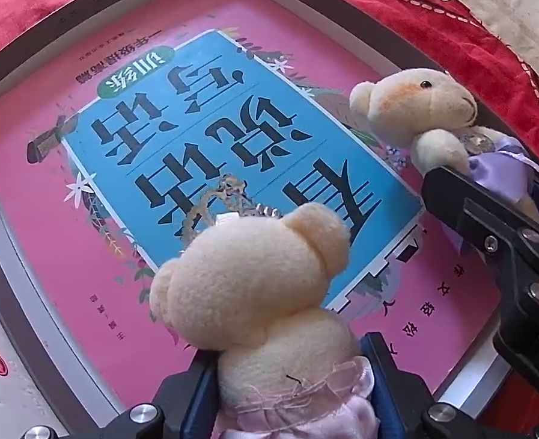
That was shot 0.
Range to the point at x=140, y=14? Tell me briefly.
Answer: 21.4 centimetres or so.
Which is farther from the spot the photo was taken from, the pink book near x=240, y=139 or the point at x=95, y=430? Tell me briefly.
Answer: It's the pink book near x=240, y=139.
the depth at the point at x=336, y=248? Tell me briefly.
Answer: About 9.7 centimetres.
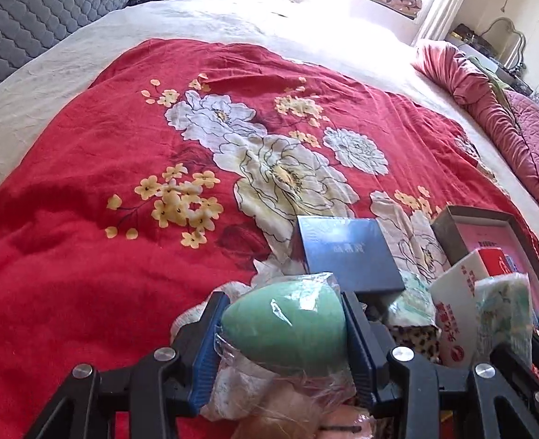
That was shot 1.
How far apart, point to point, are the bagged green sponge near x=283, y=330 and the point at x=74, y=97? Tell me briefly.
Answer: Somewhere around 41.4 centimetres.
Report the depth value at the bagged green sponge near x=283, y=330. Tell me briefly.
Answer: About 9.1 centimetres from the camera.
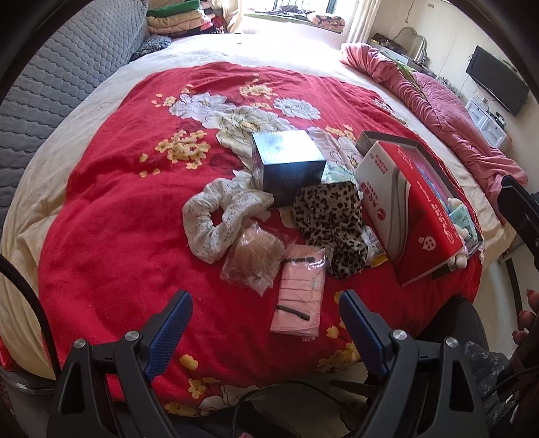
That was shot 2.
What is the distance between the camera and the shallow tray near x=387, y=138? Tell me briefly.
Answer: Roughly 36.8 centimetres from the viewpoint.
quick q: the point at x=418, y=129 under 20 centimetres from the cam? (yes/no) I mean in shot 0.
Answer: Yes
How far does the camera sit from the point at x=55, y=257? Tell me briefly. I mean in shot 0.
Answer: I'd estimate 15.2 centimetres.
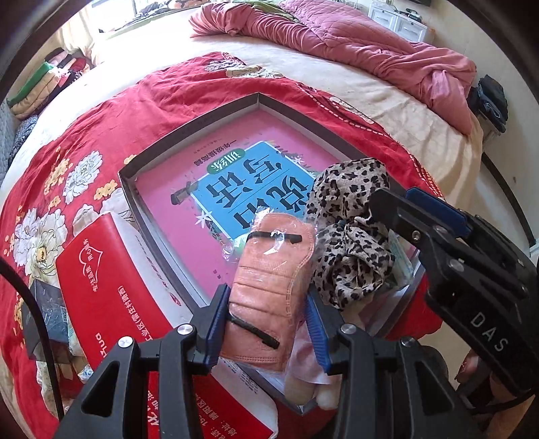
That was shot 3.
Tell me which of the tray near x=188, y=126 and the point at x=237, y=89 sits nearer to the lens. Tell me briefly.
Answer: Should be the tray near x=188, y=126.
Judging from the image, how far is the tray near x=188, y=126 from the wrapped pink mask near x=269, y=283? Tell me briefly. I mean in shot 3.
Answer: Roughly 22.7 centimetres in a straight line.
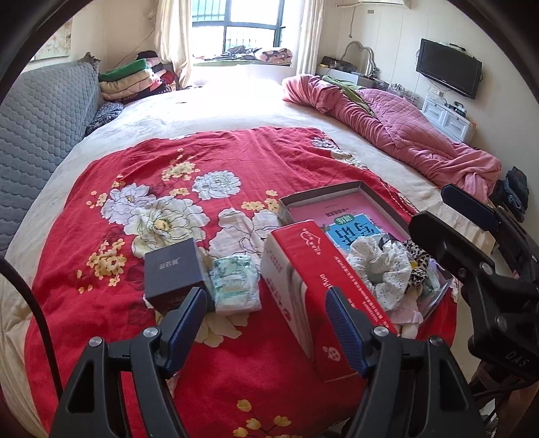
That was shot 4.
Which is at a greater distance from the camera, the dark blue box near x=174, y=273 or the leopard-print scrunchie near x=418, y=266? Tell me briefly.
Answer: the leopard-print scrunchie
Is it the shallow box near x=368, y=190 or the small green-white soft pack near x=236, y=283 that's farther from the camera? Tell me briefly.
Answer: That's the shallow box.
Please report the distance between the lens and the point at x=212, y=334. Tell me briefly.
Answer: I'd say 23.5 centimetres.
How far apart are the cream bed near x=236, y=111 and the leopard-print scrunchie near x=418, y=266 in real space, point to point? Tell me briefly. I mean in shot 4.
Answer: Estimated: 91.1 centimetres.
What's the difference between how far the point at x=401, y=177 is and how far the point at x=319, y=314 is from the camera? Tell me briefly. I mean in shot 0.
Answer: 7.8 centimetres more distance.
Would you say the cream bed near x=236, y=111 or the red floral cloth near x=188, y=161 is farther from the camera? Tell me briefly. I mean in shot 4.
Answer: The cream bed is farther.
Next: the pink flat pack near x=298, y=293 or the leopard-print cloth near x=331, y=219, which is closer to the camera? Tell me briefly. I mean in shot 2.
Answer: The pink flat pack is in front.
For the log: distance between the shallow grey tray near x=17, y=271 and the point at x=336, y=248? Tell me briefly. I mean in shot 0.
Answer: It's about 14.8 centimetres.
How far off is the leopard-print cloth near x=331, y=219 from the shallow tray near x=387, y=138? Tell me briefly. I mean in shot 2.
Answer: About 31.8 centimetres apart.
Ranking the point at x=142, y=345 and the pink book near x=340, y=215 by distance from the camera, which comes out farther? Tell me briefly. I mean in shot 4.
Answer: The pink book near x=340, y=215 is further.
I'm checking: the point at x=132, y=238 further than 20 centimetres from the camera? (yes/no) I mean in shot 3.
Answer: No
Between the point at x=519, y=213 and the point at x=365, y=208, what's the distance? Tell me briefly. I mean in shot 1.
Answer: Roughly 41.0 centimetres in a straight line.
